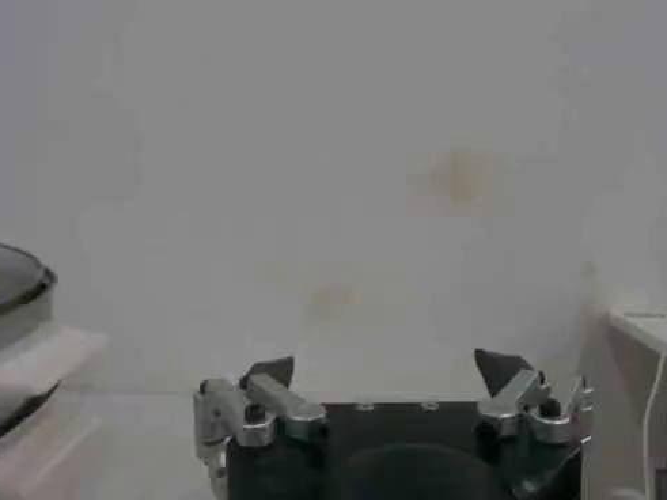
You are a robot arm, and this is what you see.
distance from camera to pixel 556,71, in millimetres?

About 553 mm.

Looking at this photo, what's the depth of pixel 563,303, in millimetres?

The depth is 603 mm.

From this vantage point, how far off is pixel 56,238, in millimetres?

Maybe 573 mm.

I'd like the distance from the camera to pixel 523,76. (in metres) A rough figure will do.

Maybe 0.55 m.

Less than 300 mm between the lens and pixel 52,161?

No.

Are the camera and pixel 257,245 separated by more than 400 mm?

Yes.

